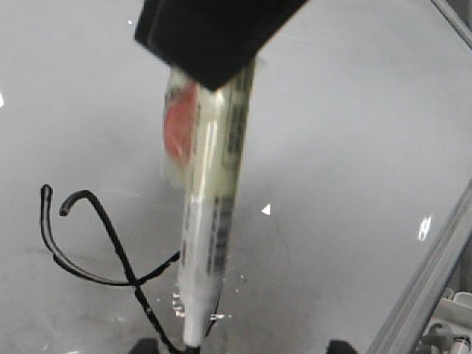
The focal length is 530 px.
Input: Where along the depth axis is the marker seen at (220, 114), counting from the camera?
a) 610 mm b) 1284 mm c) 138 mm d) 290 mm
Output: c
